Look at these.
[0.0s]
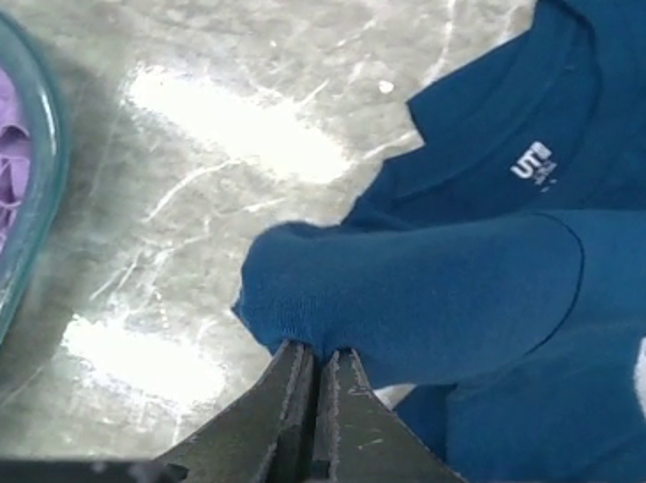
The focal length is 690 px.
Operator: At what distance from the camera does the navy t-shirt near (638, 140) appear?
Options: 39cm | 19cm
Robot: 39cm
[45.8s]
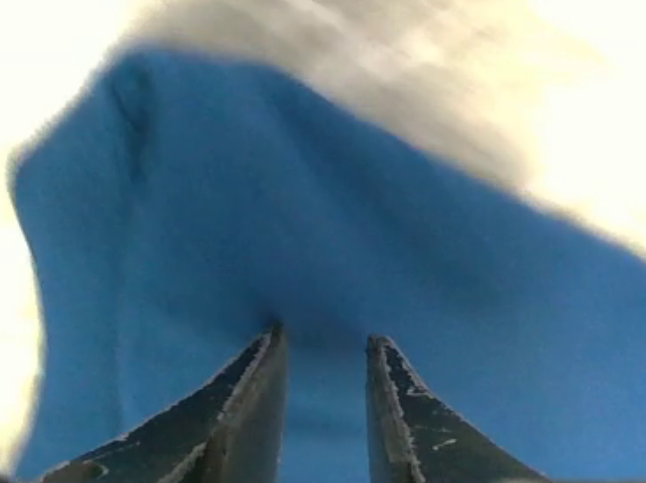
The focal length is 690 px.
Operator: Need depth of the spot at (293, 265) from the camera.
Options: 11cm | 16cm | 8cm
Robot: 16cm
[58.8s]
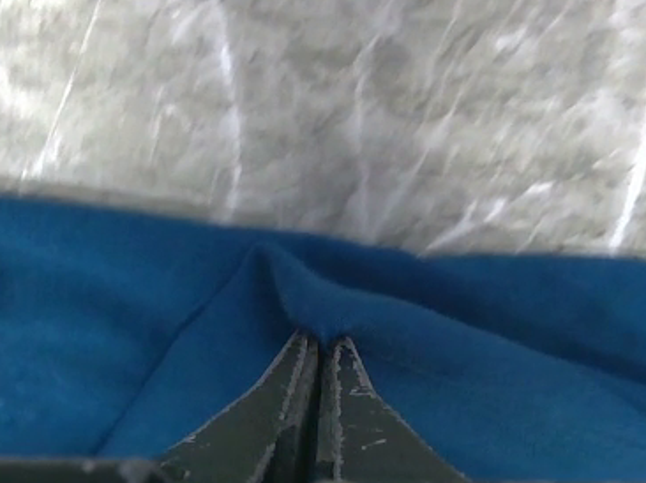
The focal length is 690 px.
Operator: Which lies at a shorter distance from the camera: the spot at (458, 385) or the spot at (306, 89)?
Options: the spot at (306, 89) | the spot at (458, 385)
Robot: the spot at (306, 89)
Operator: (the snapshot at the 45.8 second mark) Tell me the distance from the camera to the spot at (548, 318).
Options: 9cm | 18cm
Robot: 18cm
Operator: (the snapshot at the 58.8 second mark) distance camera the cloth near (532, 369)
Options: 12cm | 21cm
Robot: 21cm
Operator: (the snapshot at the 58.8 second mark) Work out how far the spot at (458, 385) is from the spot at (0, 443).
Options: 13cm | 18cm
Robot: 13cm
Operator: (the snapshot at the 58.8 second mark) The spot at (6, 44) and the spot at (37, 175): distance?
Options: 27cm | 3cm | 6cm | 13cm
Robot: 3cm
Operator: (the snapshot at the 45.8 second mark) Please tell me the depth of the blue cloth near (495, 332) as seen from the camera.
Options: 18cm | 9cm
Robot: 18cm
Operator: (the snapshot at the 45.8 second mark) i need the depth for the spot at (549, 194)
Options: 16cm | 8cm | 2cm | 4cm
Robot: 16cm
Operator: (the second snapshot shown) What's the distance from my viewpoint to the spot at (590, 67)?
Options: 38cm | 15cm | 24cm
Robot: 15cm
